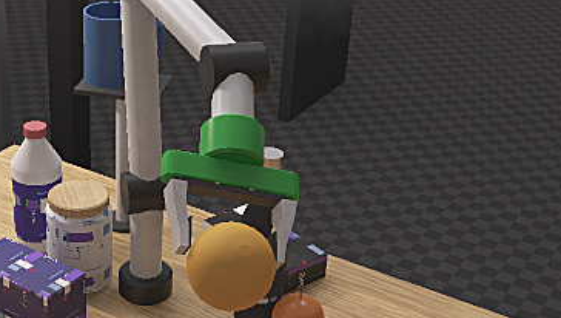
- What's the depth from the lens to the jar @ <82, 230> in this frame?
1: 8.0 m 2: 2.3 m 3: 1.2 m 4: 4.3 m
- 3
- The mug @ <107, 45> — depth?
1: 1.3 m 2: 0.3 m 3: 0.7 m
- 1
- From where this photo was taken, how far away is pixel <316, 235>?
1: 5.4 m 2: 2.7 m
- 2
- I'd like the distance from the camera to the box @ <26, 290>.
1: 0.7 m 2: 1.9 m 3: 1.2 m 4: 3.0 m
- 3
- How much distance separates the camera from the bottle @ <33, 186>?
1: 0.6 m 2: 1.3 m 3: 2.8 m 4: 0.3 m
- 2
